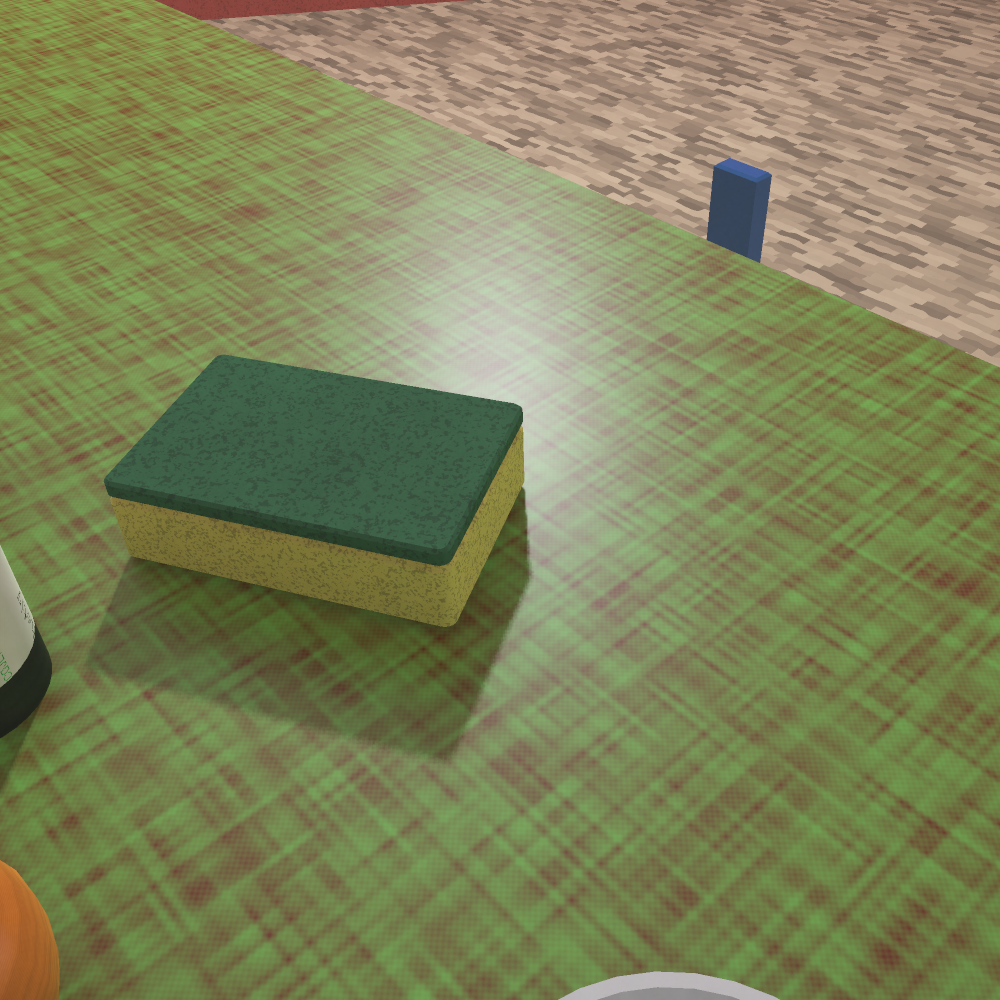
Looking through the camera, the sponge @ [324, 486] is about 303 mm away.
The surface at [31, 652] is at a depth of 283 mm.
Looking at the surface at [14, 978] and the surface at [208, 825], the one further back is the surface at [208, 825].
